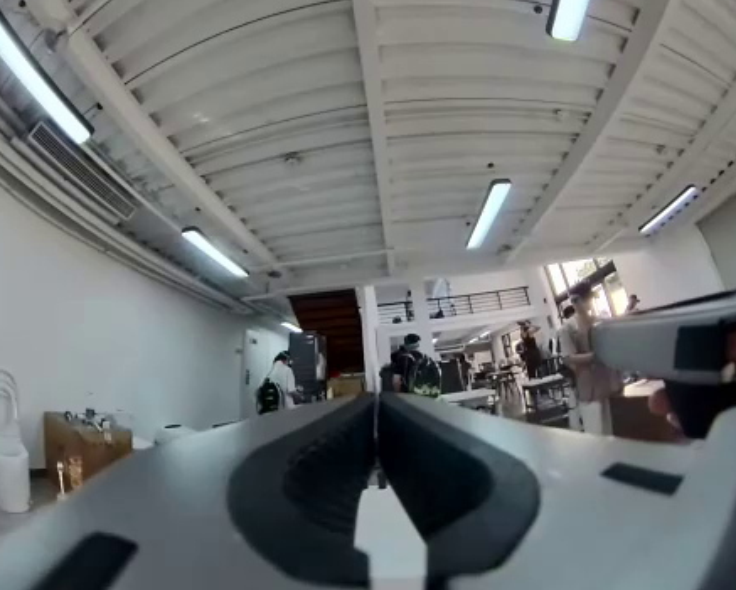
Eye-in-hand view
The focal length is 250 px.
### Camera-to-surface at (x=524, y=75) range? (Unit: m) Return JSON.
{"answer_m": 1.17}

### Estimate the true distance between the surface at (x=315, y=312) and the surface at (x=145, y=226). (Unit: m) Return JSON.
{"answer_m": 2.98}

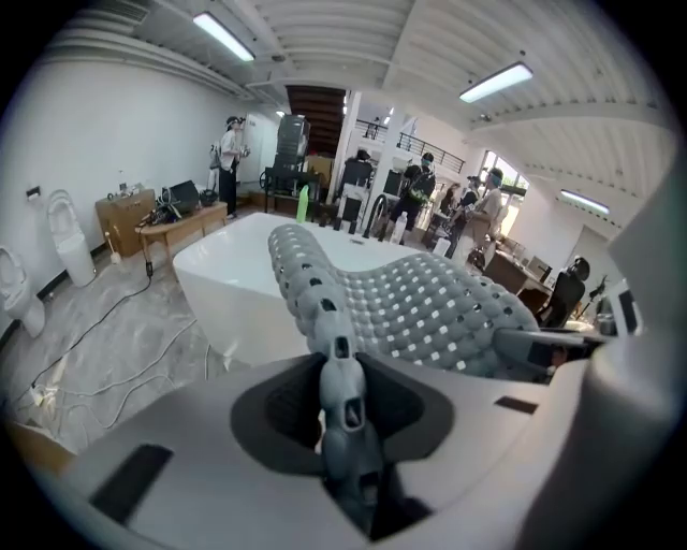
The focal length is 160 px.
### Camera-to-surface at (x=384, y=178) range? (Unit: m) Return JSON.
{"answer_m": 2.69}

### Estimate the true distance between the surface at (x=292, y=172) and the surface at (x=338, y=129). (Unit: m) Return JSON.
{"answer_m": 1.88}

